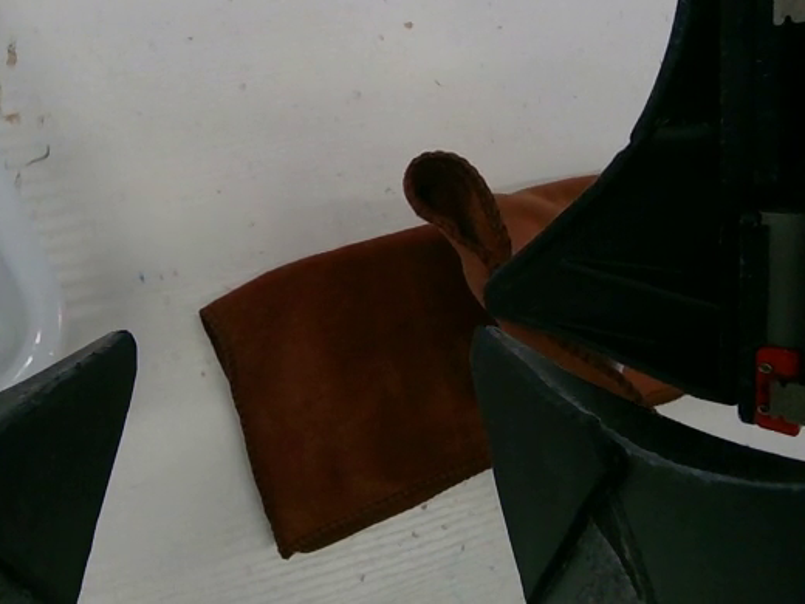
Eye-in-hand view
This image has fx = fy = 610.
From the fingertips, the distance to the rust-brown towel @ 344,347 comes to 19.6 cm.
